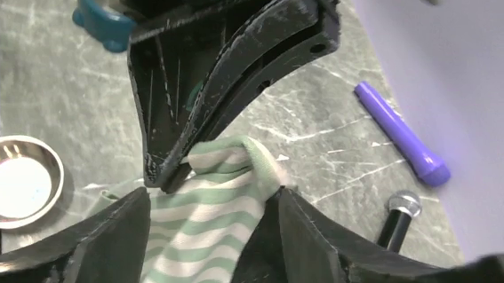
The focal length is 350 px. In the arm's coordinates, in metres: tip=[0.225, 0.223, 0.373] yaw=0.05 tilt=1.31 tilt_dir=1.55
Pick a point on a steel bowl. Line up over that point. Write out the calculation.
Steel bowl: at (11, 177)
Spot straight below the gripper: (153, 273)
Offset right in the image ≈ -0.199 m
Offset up in the image ≈ 0.114 m
Image right, in the arm's axes = (cos(yaw), sin(yaw)) = (cos(0.05), sin(0.05)) = (0.999, 0.050)
Image up, in the arm's axes = (-sin(yaw), cos(yaw)) = (-0.050, 0.999)
Move = offset right · image right + offset up · image up = -0.199 · (0.999, 0.050) + 0.114 · (-0.050, 0.999) = (-0.205, 0.104) m
Goal = tip + move = (0.225, 0.223) + (-0.205, 0.104) = (0.020, 0.327) m
Distance to move = √((-0.205)² + 0.104²) = 0.230 m
Already lined up (within 0.02 m)? 0.230 ≥ 0.02, so no
